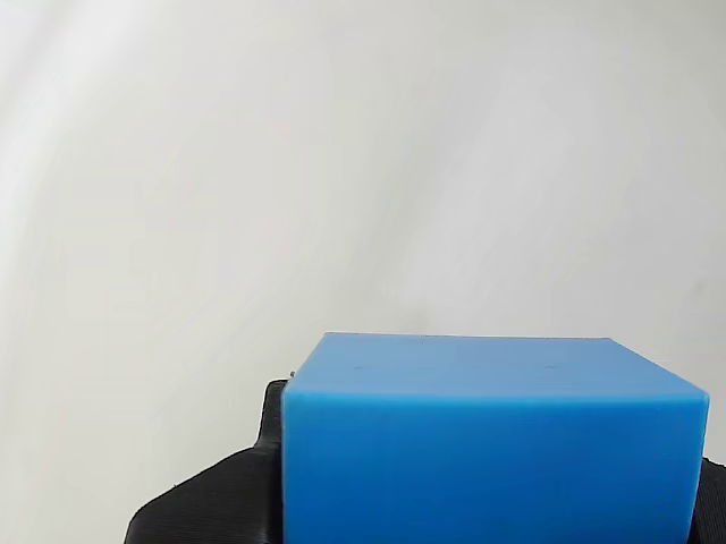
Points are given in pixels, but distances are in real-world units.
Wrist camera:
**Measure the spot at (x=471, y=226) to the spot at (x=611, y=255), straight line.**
4.5 cm

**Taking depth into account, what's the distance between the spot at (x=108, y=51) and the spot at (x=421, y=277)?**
12.0 cm

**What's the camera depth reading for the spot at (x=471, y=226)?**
22.9 cm

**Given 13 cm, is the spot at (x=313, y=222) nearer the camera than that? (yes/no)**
no

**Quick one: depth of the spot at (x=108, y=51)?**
21.9 cm

